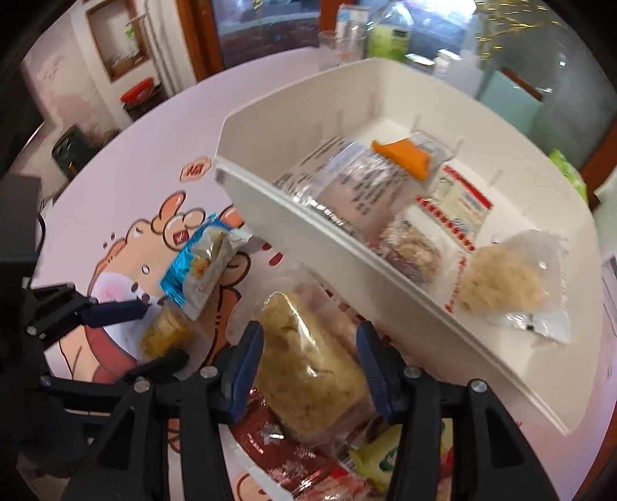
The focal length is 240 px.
Say which is nearer to the lens: the dark red packet at pixel column 278, row 442 or the spot at pixel column 448, row 155.
The dark red packet at pixel column 278, row 442

camera to the green packet at pixel column 381, row 454 distance pls
[meters]
0.093 meters

Say which is nearer to the lens: the spot at pixel column 318, row 74 or the white bin at pixel column 316, row 231.
The white bin at pixel column 316, row 231

Which would the camera see as farther away: the spot at pixel column 214, row 208 or the spot at pixel column 354, row 414?
The spot at pixel column 214, row 208

How far do you reckon the spot at pixel column 448, row 155 is from the dark red packet at pixel column 278, row 442, in meters?
0.315 meters

Tell me the distance between the camera and the spot at pixel column 494, row 283. [meters]
0.131 meters

For this image, determine the depth of the spot at pixel column 423, row 170. [meters]
0.161 meters

Straight-line distance, the green packet at pixel column 381, row 454 to the white bin at pixel column 316, row 231, in meters?
0.123 meters

